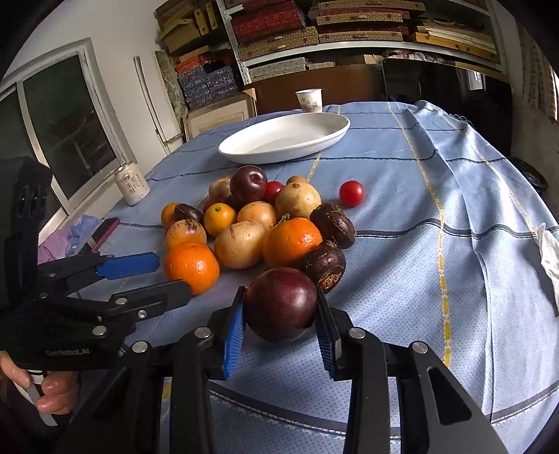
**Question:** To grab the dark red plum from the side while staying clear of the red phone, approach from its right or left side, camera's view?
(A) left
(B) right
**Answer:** (B) right

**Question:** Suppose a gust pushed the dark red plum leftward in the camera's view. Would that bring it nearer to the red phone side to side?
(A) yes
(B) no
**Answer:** (A) yes

